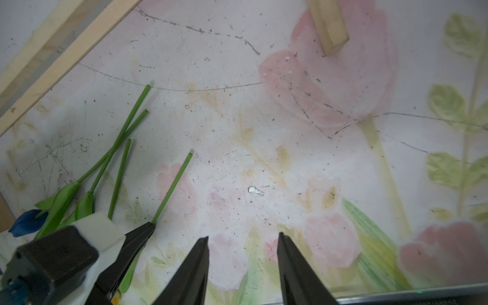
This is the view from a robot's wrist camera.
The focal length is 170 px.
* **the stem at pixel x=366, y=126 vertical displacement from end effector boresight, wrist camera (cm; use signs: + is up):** +3.8
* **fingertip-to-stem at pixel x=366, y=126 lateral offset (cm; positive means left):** -10.8
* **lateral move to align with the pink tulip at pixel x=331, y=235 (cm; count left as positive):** -9.1
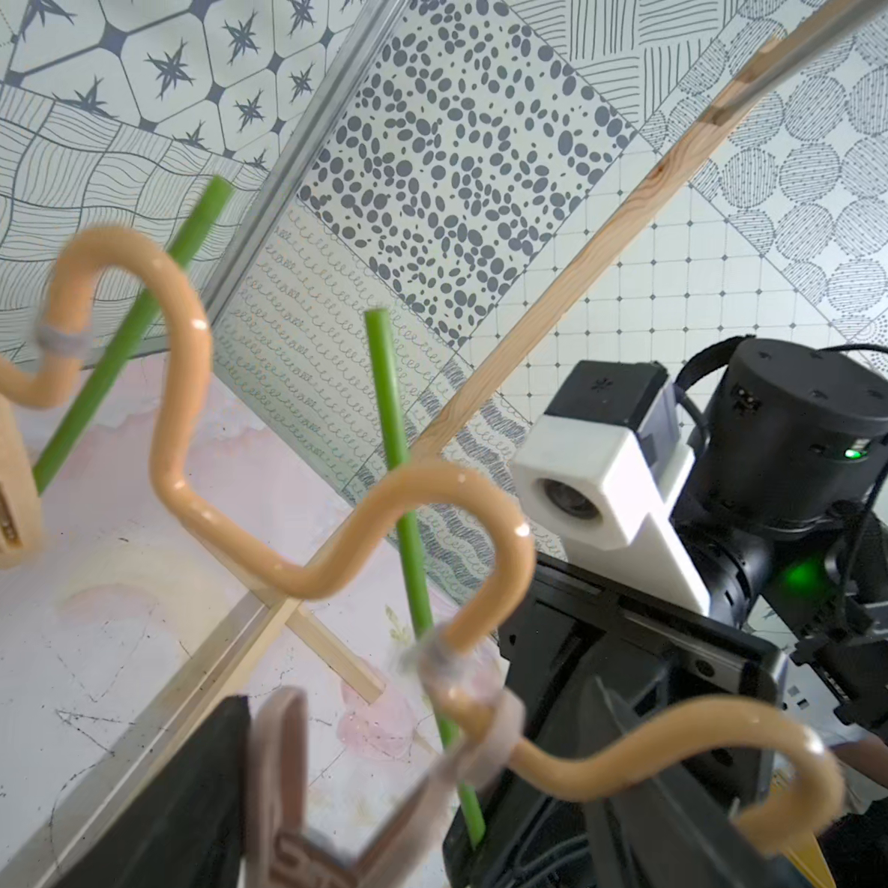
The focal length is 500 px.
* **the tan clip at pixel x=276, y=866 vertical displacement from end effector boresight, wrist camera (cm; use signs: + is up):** -0.5
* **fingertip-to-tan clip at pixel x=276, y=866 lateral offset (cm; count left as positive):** +2.3
